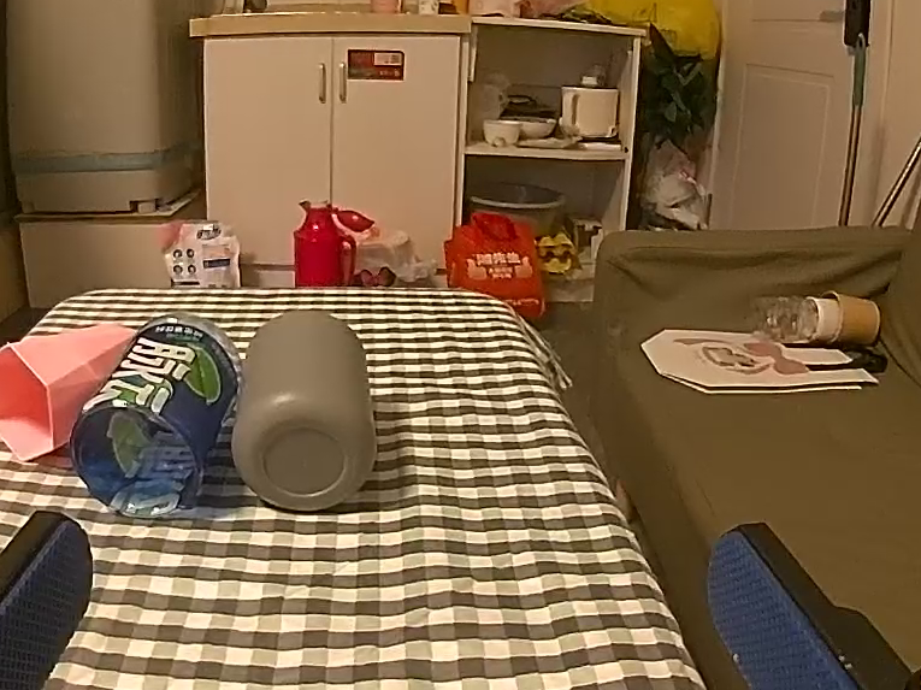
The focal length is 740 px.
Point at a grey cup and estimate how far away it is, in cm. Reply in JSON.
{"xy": [303, 414], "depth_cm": 33.6}
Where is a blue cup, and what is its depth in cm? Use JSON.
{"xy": [159, 420], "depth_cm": 31.9}
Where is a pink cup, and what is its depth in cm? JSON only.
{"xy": [45, 390], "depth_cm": 38.3}
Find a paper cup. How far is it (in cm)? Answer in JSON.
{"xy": [845, 320], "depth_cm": 103.8}
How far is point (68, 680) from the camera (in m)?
0.238
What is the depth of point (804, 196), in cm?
161.2
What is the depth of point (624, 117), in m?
2.081
